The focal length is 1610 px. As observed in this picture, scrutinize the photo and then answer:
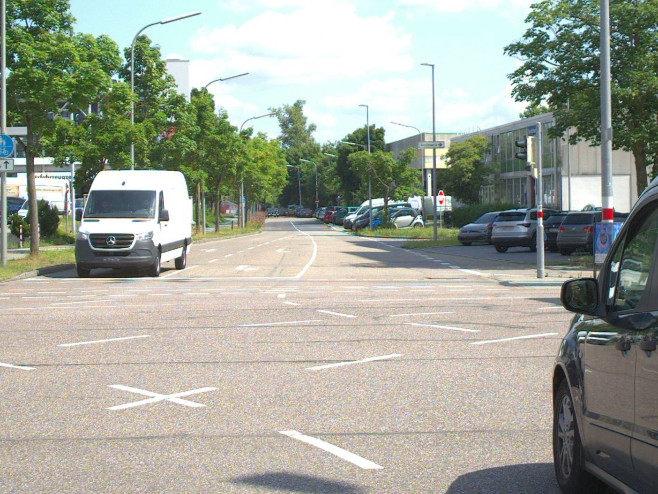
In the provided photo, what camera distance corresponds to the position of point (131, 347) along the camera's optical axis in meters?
16.7

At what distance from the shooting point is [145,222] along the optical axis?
38373 mm

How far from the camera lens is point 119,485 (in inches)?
347

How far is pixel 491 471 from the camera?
9.31 meters

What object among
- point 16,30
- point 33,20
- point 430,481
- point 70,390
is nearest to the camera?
point 430,481

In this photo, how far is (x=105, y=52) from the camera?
1749 inches

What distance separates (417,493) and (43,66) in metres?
34.7

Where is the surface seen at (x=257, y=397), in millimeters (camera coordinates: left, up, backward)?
(561, -1168, -12545)

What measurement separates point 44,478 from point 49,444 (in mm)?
1257

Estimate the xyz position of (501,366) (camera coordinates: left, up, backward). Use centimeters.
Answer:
(-159, -109, -1486)

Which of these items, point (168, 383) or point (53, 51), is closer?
point (168, 383)

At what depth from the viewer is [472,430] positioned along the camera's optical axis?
1086cm

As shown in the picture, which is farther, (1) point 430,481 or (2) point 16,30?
(2) point 16,30

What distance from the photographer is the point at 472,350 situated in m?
16.3

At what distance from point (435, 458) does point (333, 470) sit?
29.6 inches

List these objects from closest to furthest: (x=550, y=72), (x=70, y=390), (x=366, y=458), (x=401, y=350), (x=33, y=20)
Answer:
(x=366, y=458) → (x=70, y=390) → (x=401, y=350) → (x=33, y=20) → (x=550, y=72)

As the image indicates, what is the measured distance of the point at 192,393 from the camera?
1274 cm

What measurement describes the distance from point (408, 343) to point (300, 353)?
1508 millimetres

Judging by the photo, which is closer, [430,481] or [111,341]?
[430,481]

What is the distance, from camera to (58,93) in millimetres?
42126

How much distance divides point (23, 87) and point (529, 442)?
3464 centimetres

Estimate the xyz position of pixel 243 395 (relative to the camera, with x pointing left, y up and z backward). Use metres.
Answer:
(0.68, -1.17, -12.79)

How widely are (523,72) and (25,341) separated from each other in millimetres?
32290
